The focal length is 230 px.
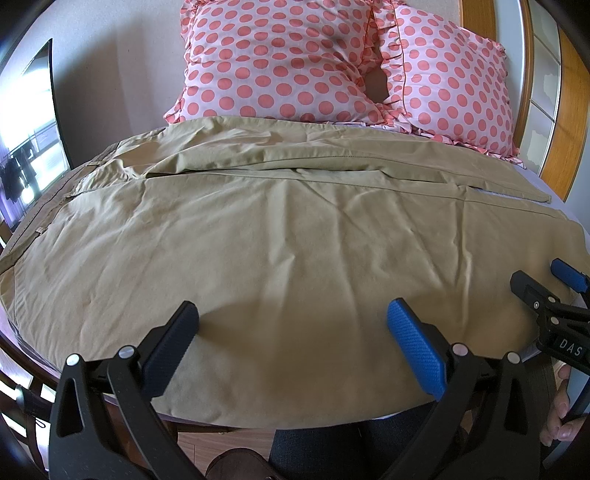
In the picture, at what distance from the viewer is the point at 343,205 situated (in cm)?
18.9

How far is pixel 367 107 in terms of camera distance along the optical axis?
15.25 inches

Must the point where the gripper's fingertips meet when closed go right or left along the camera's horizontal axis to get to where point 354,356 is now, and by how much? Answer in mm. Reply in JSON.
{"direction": "right", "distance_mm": 29}

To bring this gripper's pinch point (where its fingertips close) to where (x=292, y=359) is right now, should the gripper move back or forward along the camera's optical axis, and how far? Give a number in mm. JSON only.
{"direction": "back", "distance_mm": 33}

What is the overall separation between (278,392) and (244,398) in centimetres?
1.6

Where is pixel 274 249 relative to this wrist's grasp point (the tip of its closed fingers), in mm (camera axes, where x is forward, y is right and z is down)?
(21, -13, -30)

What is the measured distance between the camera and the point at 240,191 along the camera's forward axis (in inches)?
8.17

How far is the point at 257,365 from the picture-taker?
0.310 ft

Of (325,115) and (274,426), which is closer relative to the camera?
(274,426)

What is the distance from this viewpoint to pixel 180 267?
0.139 m

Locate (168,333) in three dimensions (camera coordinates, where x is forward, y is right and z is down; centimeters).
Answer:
(7.8, -5.3, 3.8)

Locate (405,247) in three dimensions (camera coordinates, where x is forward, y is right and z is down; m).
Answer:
(0.151, 0.081, 0.005)

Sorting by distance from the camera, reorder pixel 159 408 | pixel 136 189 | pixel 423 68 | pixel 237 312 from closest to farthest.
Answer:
pixel 159 408 → pixel 237 312 → pixel 136 189 → pixel 423 68

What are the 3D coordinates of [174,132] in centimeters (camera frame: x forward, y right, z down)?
(35.3, -23.1, -20.9)

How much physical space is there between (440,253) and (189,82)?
1.684ft

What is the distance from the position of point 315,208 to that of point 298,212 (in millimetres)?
15

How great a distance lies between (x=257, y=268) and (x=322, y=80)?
0.409 m

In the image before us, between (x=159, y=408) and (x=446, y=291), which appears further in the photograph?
(x=446, y=291)

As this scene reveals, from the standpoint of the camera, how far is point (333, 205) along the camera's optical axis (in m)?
0.187

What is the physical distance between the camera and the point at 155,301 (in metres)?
0.118

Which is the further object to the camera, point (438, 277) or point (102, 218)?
point (102, 218)

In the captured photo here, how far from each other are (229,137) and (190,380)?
0.328 meters

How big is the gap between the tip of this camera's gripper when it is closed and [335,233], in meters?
0.060

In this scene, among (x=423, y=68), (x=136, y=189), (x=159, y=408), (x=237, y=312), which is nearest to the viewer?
(x=159, y=408)

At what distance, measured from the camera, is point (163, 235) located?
162 millimetres

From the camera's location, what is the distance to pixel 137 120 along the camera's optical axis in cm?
52.1

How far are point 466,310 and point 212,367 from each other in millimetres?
151
